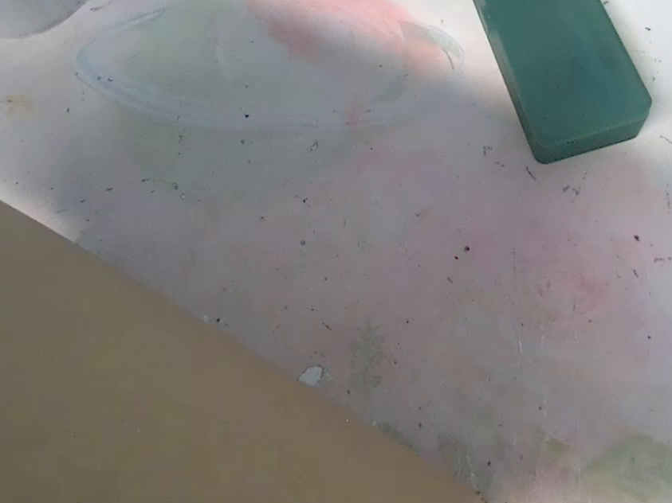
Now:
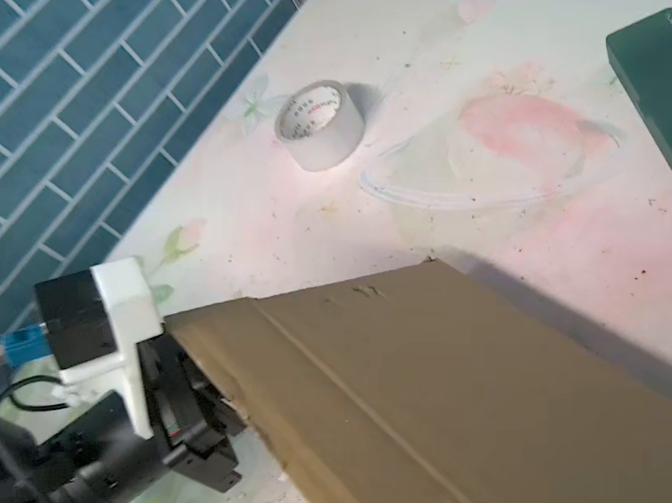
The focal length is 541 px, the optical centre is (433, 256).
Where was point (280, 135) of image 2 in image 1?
out of view
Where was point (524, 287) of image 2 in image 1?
[304, 257]
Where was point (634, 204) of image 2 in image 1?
[464, 150]
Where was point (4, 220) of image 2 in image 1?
out of view
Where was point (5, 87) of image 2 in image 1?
out of view
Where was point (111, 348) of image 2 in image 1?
out of view
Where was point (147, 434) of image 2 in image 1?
out of view
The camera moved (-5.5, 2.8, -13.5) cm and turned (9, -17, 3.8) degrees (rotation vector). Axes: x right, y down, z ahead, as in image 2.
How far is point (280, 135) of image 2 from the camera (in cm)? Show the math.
Match in image 1: out of view, so can't triangulate
Estimated depth: about 60.9 cm
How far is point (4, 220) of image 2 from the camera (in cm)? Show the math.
Match in image 1: out of view, so can't triangulate
Estimated depth: about 64.3 cm
